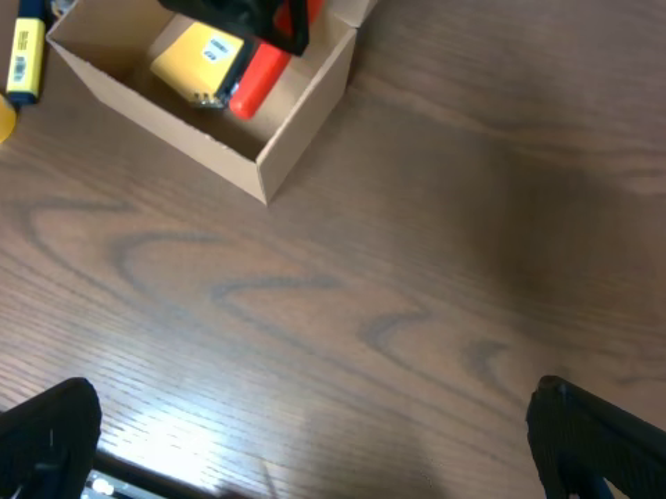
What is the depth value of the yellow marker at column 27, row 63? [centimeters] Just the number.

39.6

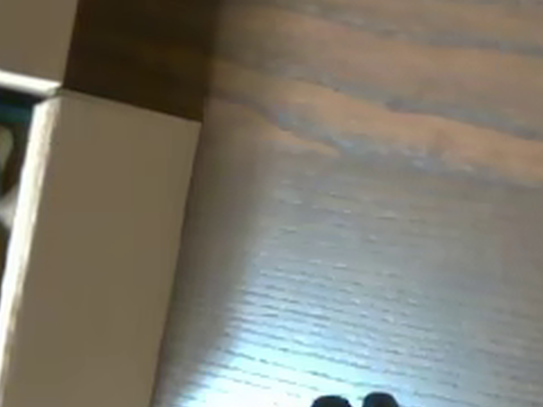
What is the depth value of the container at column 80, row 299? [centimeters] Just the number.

23.3

